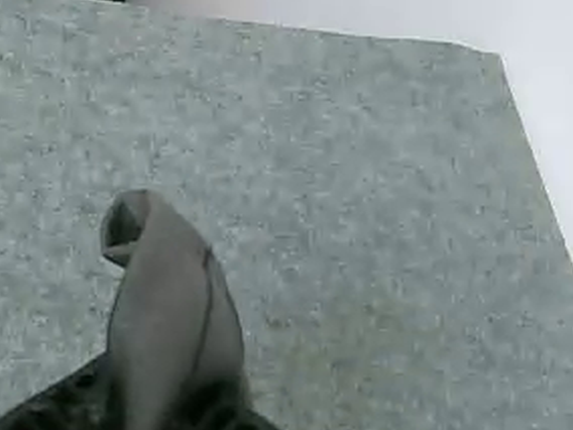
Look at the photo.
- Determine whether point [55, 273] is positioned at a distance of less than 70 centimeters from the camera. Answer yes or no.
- Yes
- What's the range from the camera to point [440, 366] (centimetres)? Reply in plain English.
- That's 48.2 centimeters.
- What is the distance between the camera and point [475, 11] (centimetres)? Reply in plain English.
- I'd say 63.0 centimeters.
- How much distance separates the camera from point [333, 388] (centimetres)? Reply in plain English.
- It's 45.0 centimeters away.
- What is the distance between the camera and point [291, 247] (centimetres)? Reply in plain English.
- 47.9 centimeters.
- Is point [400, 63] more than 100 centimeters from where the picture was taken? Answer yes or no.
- No
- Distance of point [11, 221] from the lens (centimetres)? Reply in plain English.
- 42.0 centimeters or so.
